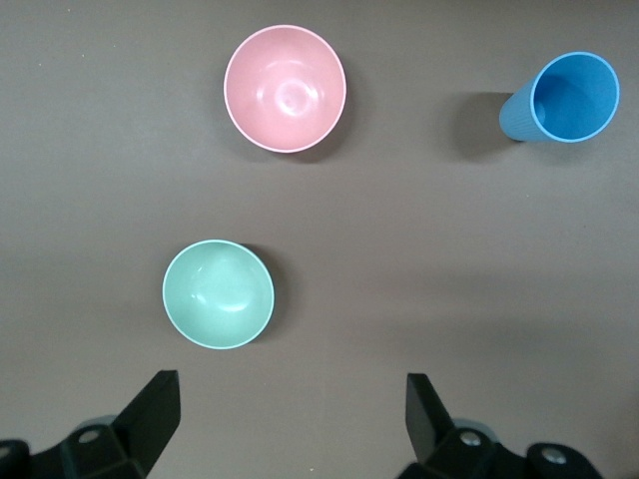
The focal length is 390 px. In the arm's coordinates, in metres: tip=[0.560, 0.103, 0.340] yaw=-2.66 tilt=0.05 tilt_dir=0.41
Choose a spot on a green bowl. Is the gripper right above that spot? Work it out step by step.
Green bowl: pixel (218, 293)
Where the gripper would land: (324, 257)
Gap right in the image ≈ -0.140 m
Gap up in the image ≈ -0.046 m
Image right, in the arm's axes = (cos(yaw), sin(yaw)) = (cos(-2.66), sin(-2.66)) = (-0.886, -0.463)
Image up, in the arm's axes = (-sin(yaw), cos(yaw)) = (0.463, -0.886)
Move = gap right × image right + gap up × image up = -0.140 × (-0.886, -0.463) + (-0.046) × (0.463, -0.886) = (0.103, 0.106) m
Goal = tip + move = (0.560, 0.103) + (0.103, 0.106) = (0.663, 0.209) m
Length of the move = √(0.103² + 0.106²) = 0.148 m
Lined up (within 0.02 m)? 0.148 ≥ 0.02, so no
